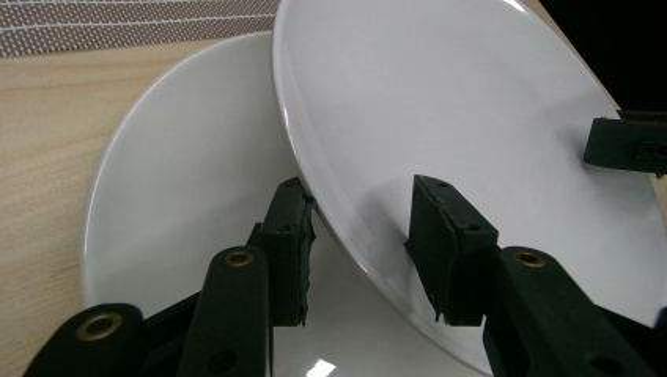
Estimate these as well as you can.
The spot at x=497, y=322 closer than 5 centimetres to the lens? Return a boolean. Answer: false
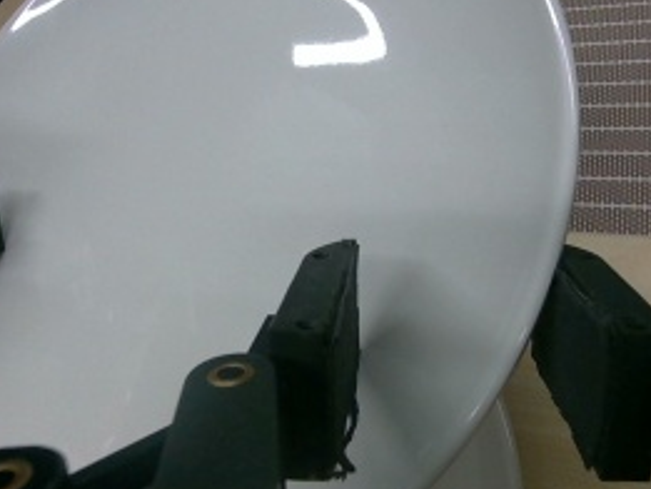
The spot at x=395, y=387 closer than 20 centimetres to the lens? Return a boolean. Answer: true
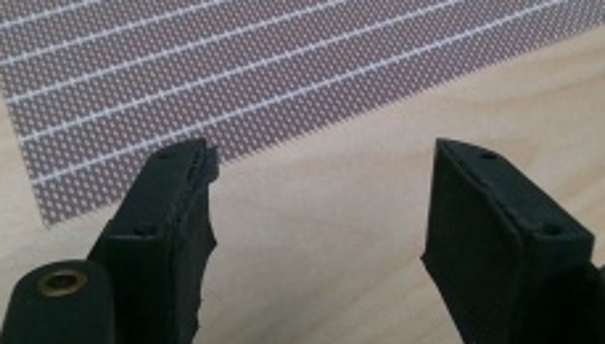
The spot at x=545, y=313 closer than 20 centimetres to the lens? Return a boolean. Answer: true
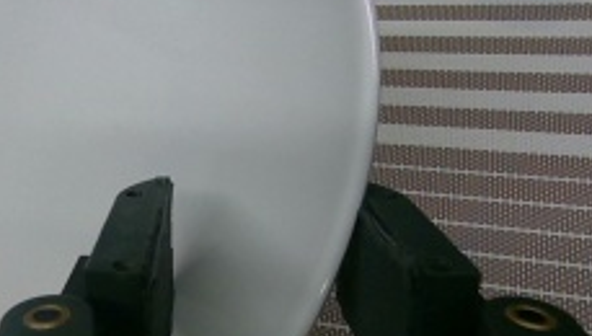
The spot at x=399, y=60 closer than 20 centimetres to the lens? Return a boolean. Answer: false
